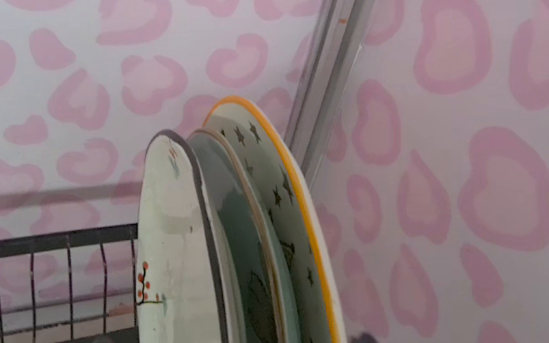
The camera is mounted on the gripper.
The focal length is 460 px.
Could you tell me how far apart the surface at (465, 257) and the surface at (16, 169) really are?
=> About 38.5 cm
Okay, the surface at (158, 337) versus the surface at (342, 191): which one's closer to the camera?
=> The surface at (158, 337)
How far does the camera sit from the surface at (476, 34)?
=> About 30.2 cm
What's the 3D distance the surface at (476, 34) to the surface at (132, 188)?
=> About 34.9 cm
